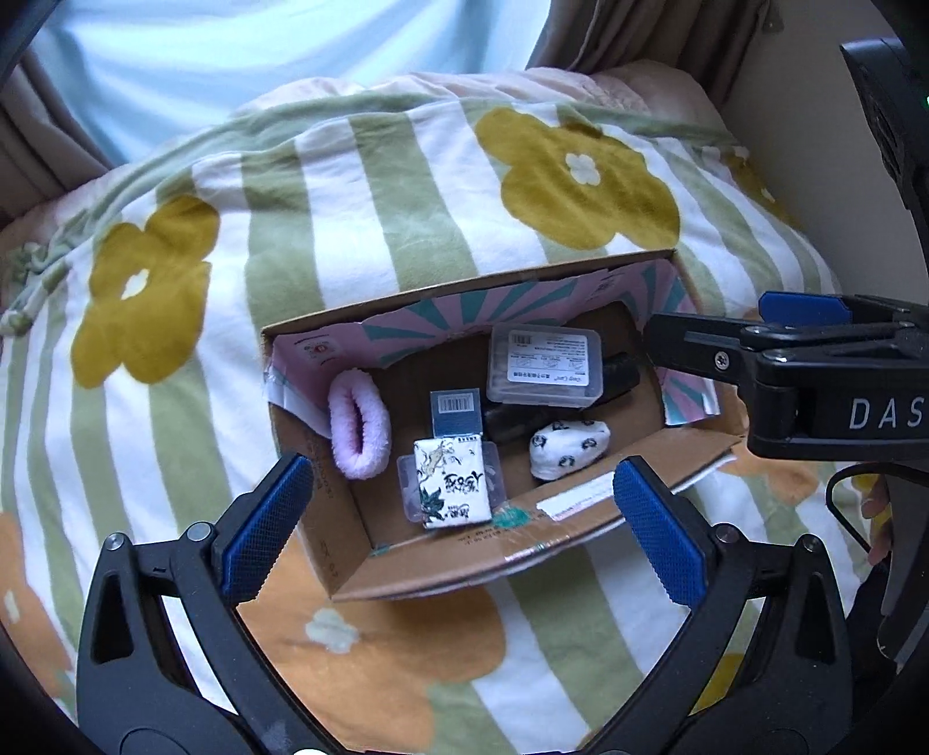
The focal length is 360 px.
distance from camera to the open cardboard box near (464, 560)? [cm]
Maybe 19.2 centimeters.
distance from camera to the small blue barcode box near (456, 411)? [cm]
Maybe 26.8 centimeters.
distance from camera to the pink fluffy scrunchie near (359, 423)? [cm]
Maybe 25.0 centimeters.
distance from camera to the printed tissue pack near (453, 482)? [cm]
Maybe 23.7 centimeters.
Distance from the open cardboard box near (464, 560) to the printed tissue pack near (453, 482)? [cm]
Around 5.9 centimeters, point to point.
